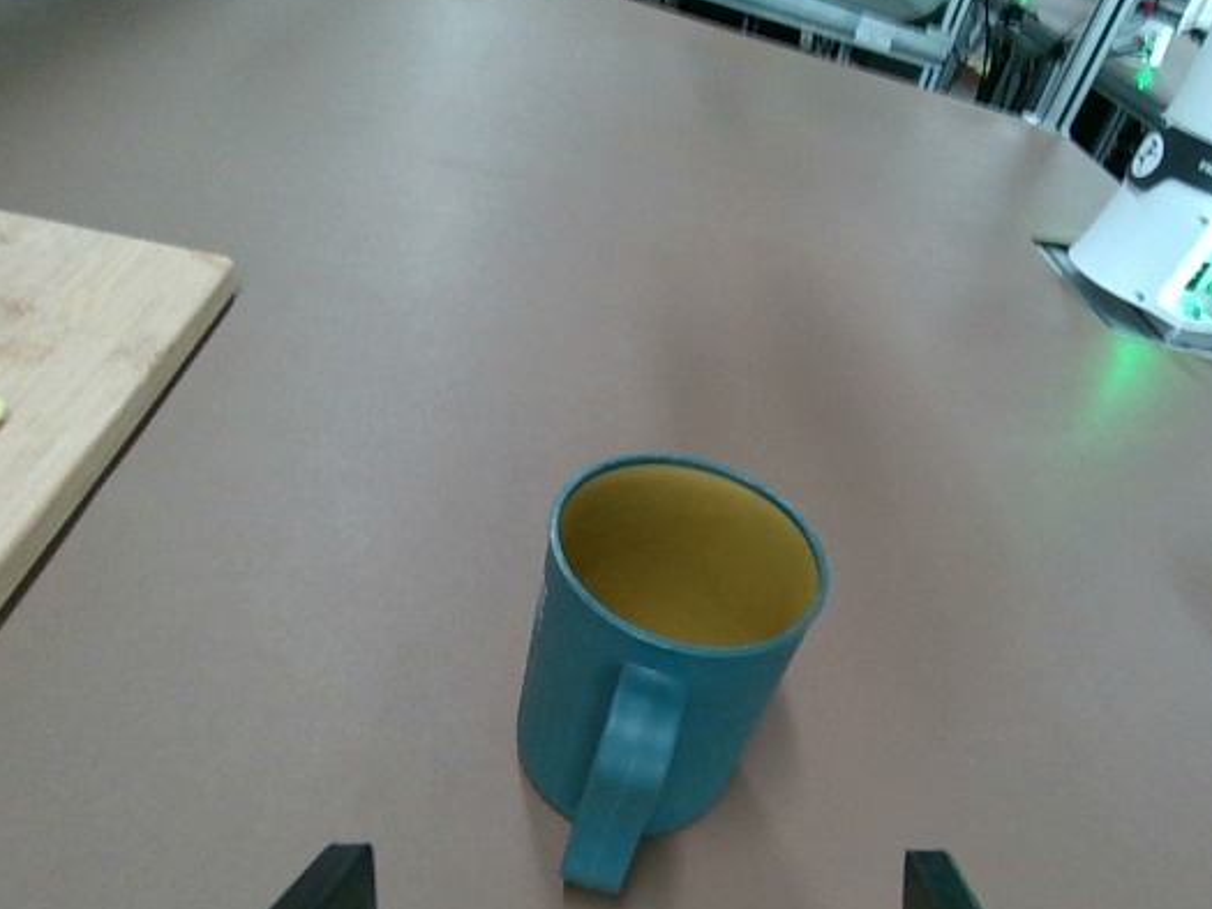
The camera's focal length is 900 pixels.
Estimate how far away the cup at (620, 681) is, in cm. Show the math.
Physical size ≈ 11.9 cm
Edges: (554, 808), (732, 471)
Size in pixels = √((732 - 554)² + (808 - 471)²) = 381 px
Distance from the camera = focal length × physical size / size in pixels = 900 × 11.9 / 381 = 28.1 cm
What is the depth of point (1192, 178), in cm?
75.3
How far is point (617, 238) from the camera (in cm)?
63.8
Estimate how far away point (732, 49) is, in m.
1.23
